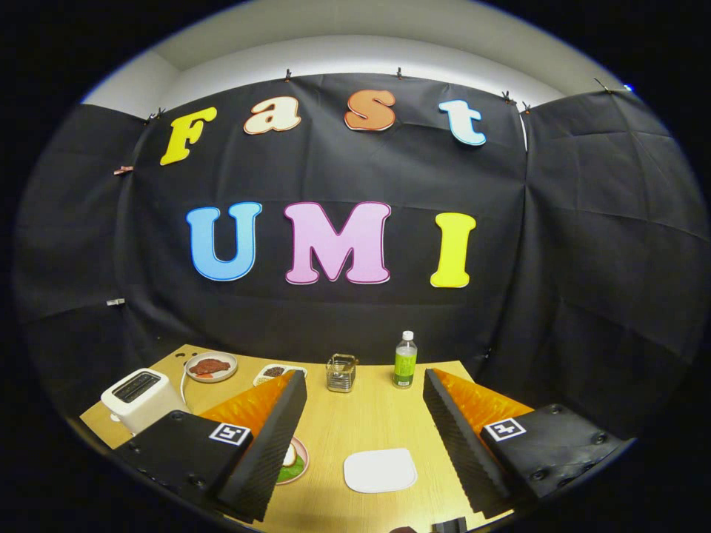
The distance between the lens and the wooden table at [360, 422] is 49.5 cm.
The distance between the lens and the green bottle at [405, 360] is 62.0 cm.
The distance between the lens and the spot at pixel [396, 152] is 79.6 cm.
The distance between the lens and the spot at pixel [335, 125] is 78.2 cm.
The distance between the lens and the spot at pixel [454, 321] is 87.2 cm.
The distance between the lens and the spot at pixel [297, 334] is 87.5 cm.
